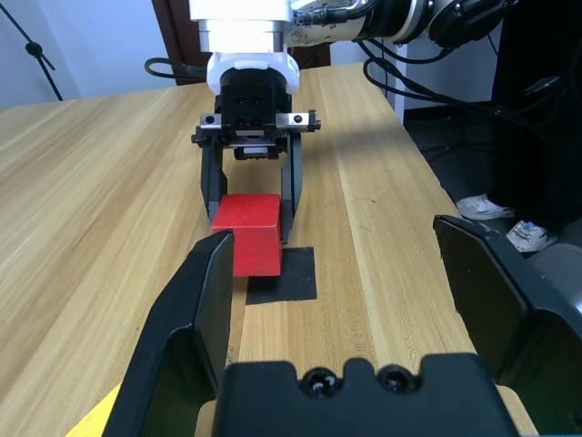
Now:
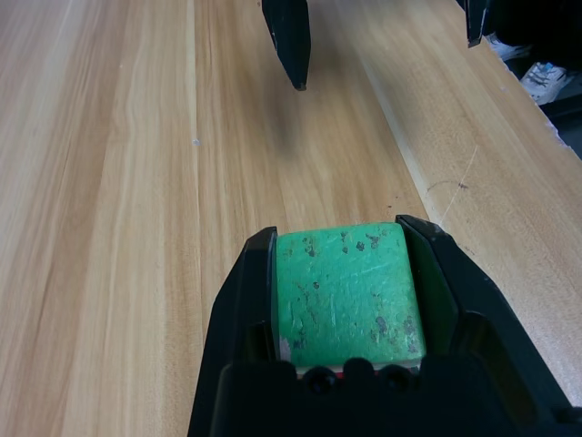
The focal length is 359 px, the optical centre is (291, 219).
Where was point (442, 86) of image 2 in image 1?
[377, 157]
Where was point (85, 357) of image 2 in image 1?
[102, 261]
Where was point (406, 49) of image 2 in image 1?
[361, 139]
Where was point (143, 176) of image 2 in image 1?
[174, 182]
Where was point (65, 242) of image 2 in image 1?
[110, 207]
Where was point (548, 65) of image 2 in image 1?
[530, 223]
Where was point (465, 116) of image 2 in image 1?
[386, 171]
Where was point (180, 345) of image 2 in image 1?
[167, 260]
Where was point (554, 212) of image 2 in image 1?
[424, 216]
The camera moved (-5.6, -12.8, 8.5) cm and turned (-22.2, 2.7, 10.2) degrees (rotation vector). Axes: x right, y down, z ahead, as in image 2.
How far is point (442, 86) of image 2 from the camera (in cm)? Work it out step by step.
Match in image 1: (377, 157)
Lens distortion: small
Corrected for the turn = (377, 157) rotated by (22.2, -2.7, -10.2) degrees = (344, -19)
Shift in y = -19 − 86 = -105 px
Pixels from centre = -19 − 219 = -238 px
Depth = (focal length × move down − pixels from centre × move ahead) / shift = (359 × (-12.8) − (-238) × 8.5) / (-105) = (-4595.2 − (-2023)) / (-105) = -2572.2 / (-105) = 24.5 cm
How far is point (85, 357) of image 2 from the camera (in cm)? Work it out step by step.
Match in image 1: (102, 261)
Lens distortion: small
Corrected for the turn = (102, 261) rotated by (22.2, -2.7, -10.2) degrees = (76, 156)
Shift in y = 156 − 357 = -201 px
Pixels from centre = 156 − 219 = -63 px
Depth = (focal length × move down − pixels from centre × move ahead) / shift = (359 × (-12.8) − (-63) × 8.5) / (-201) = (-4595.2 − (-535.5)) / (-201) = -4059.7 / (-201) = 20.2 cm
